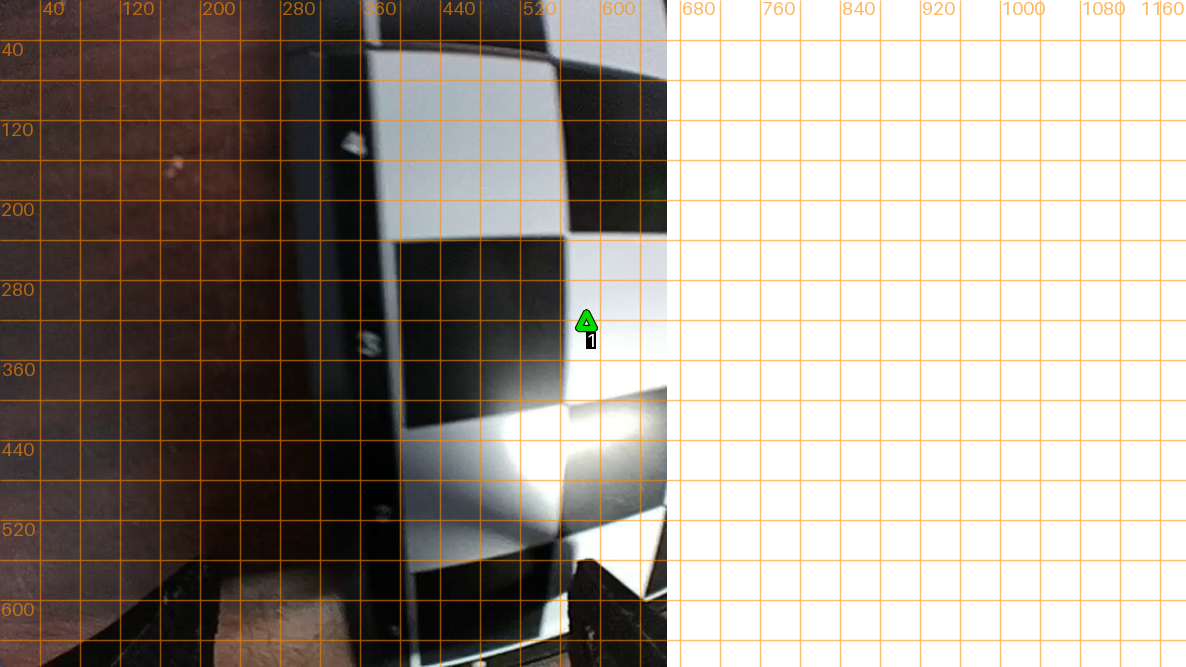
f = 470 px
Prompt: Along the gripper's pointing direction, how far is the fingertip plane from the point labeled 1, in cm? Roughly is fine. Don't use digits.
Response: Two centimetres

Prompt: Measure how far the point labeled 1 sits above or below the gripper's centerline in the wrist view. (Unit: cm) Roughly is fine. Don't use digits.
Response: Up by five centimetres

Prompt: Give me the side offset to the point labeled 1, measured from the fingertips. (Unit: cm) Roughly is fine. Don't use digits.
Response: Right by four centimetres

